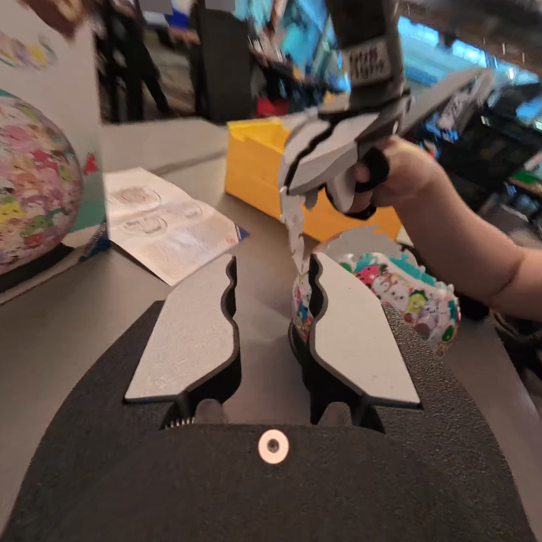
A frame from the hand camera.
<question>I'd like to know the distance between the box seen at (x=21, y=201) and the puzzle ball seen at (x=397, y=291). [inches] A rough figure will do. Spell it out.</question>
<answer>ten inches</answer>
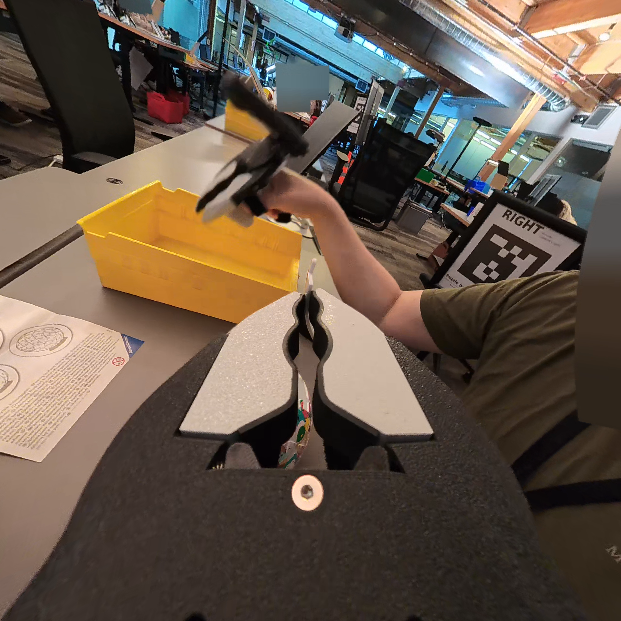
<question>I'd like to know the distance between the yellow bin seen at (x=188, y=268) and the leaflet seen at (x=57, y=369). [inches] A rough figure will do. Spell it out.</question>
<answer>seven inches</answer>
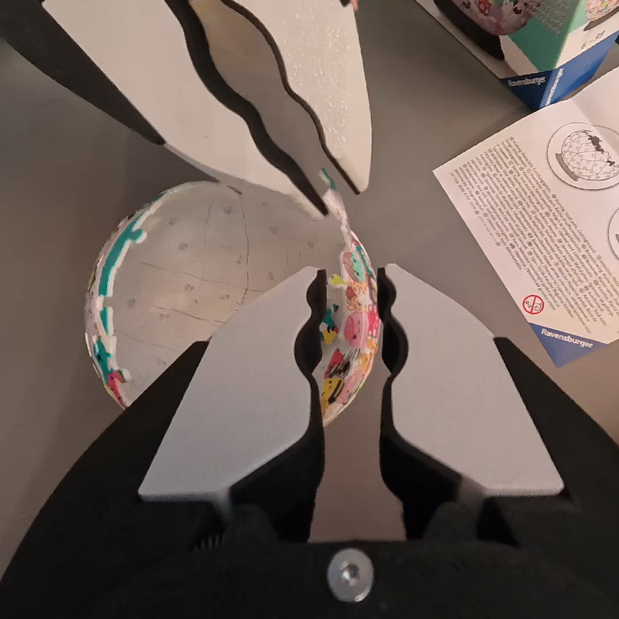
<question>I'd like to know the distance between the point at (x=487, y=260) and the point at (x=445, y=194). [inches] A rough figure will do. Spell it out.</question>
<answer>two inches</answer>
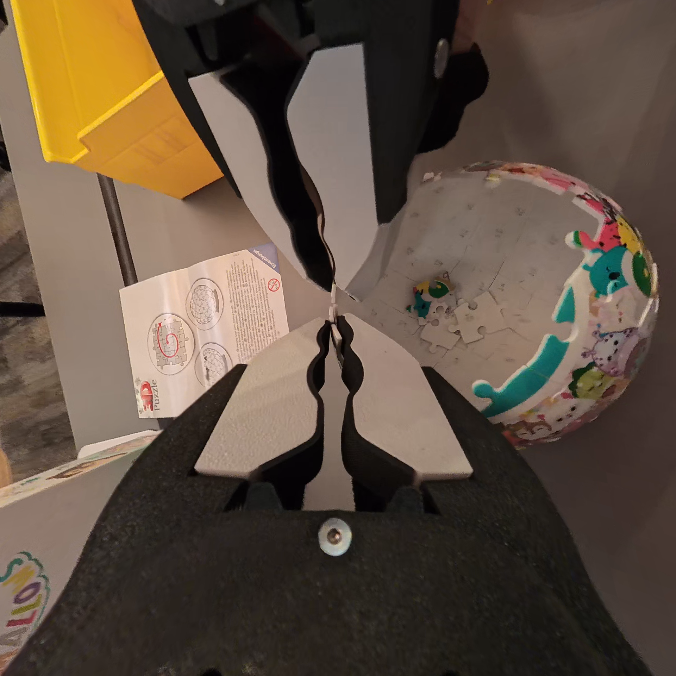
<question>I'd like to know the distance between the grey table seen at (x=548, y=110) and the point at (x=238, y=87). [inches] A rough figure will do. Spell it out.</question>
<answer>eight inches</answer>
